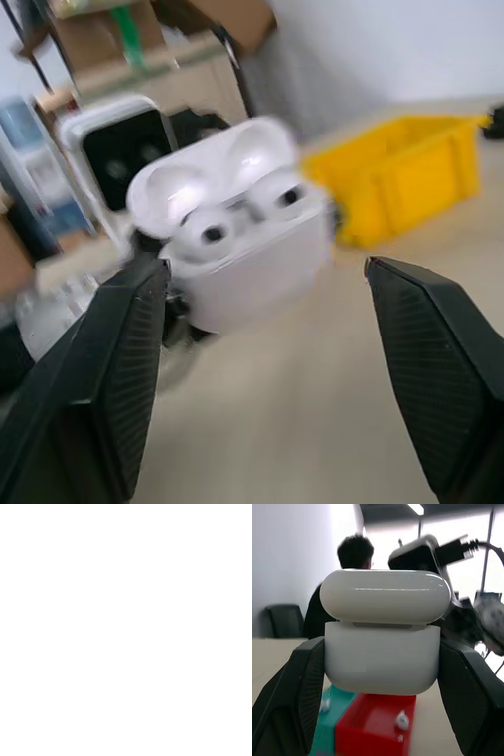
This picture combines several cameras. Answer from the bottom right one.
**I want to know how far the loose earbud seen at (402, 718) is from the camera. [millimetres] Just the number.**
273

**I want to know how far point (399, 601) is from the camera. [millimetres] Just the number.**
80

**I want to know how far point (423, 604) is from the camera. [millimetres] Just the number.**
80

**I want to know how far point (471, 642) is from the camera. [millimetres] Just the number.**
234

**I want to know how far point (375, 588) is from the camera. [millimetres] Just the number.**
80

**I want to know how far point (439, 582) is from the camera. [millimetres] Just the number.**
83

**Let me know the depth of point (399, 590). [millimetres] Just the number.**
80

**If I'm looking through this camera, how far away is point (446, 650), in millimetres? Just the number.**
90

